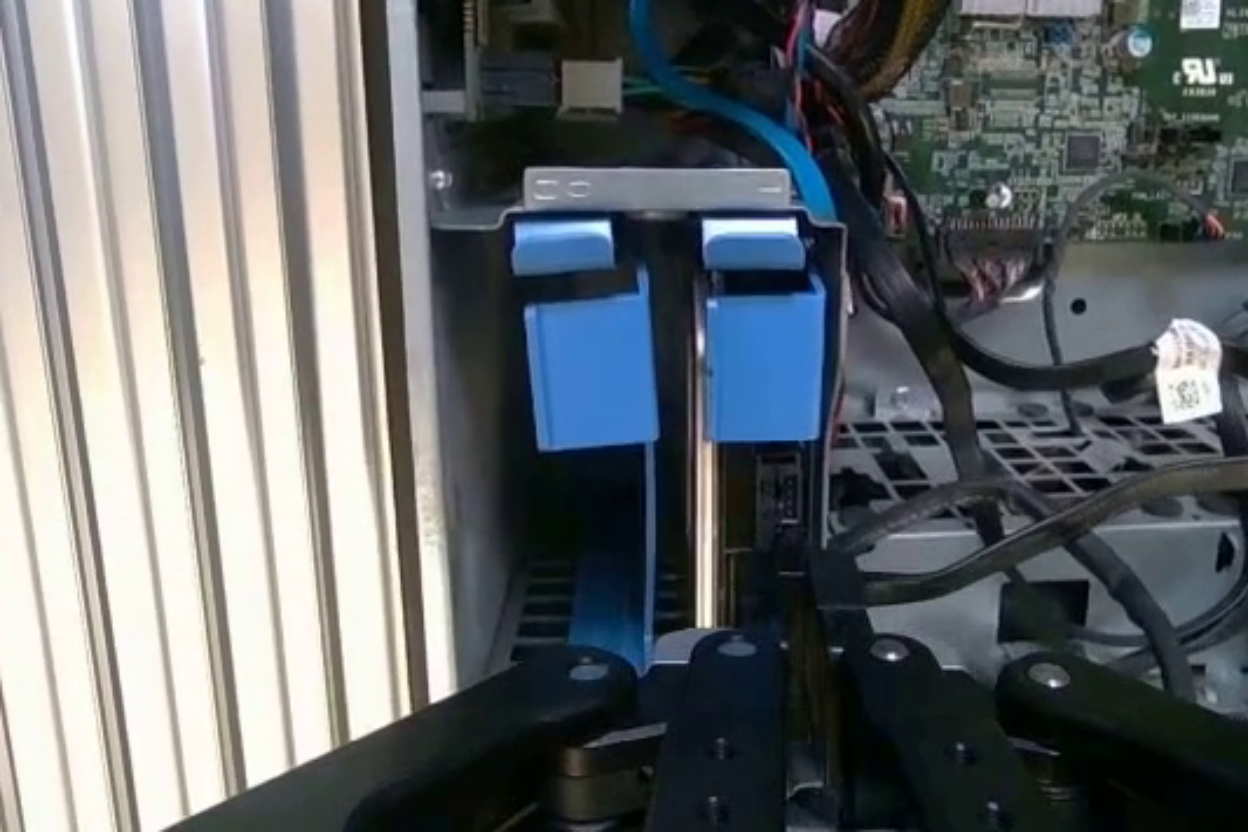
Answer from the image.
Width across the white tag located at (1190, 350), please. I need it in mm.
13 millimetres.
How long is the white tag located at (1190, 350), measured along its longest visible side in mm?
22 millimetres.
